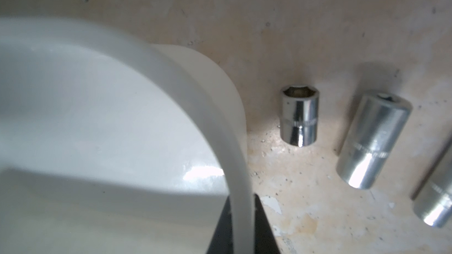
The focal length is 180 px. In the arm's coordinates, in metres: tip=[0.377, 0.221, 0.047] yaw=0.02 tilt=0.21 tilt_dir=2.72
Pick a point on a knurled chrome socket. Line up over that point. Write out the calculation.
Knurled chrome socket: at (299, 97)
Going straight down, the gripper lands at: (247, 159)
Gap right in the picture ≈ 0.027 m
Gap up in the picture ≈ 0.051 m
Picture right, in the arm's axes = (cos(yaw), sin(yaw)) = (cos(0.02), sin(0.02)) = (1.000, 0.020)
Picture up, in the arm's axes = (-sin(yaw), cos(yaw)) = (-0.020, 1.000)
Move = gap right × picture right + gap up × picture up = 0.027 × (1.000, 0.020) + 0.051 × (-0.020, 1.000) = (0.026, 0.052) m
Goal = tip + move = (0.377, 0.221) + (0.026, 0.052) = (0.403, 0.273) m
Length of the move = √(0.026² + 0.052²) = 0.058 m
Lined up before moving (within 0.02 m)? 0.058 ≥ 0.02, so no
